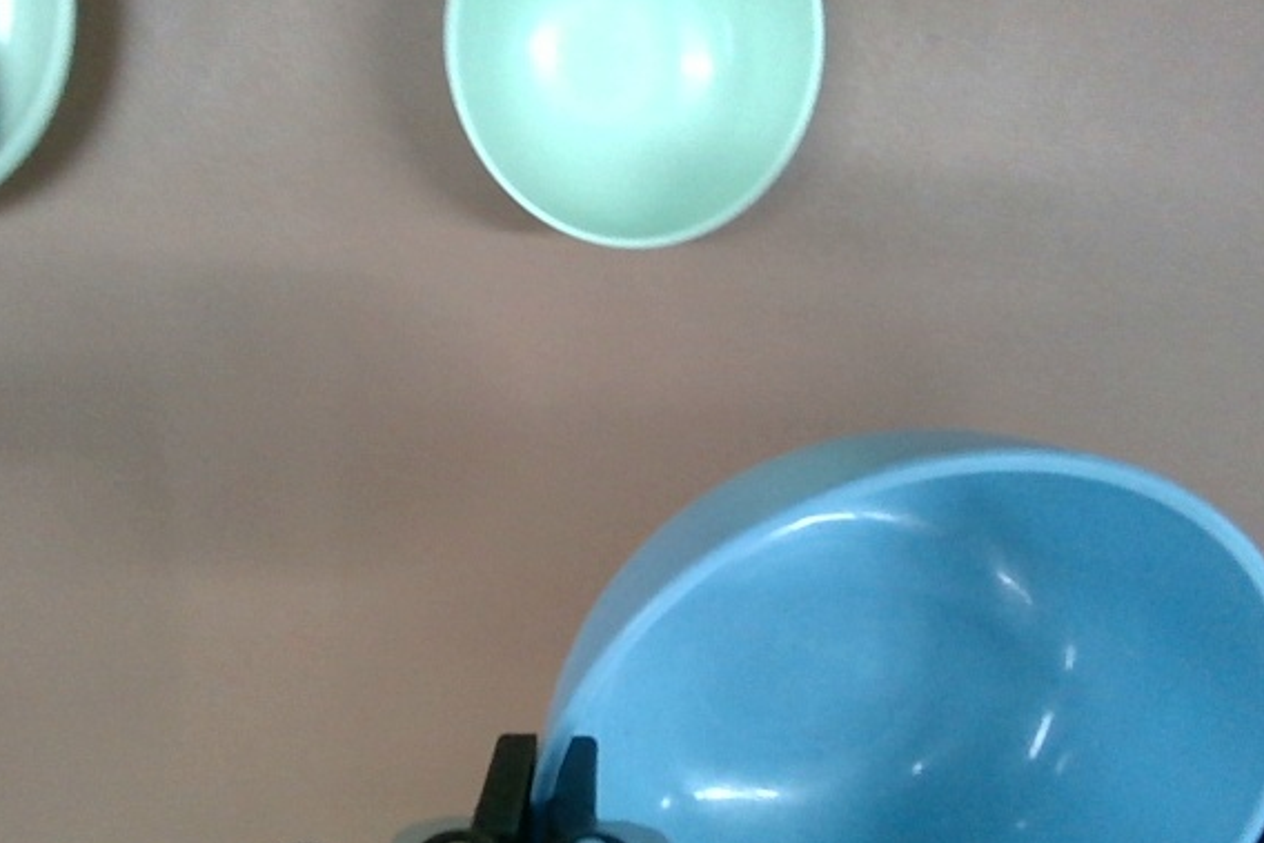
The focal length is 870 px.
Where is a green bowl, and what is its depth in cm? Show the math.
Position in the image: (633, 85)
Edges: (452, 96), (815, 96)
Span in pixels = 815 - 452 = 363 px
True span ≈ 13.3 cm
Depth = focal length * true span / span in pixels = 870 * 13.3 / 363 = 31.9 cm
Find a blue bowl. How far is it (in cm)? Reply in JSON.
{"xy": [975, 679], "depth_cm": 18.4}
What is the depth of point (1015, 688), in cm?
18.2
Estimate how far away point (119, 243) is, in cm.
35.7
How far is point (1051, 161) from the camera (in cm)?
39.7
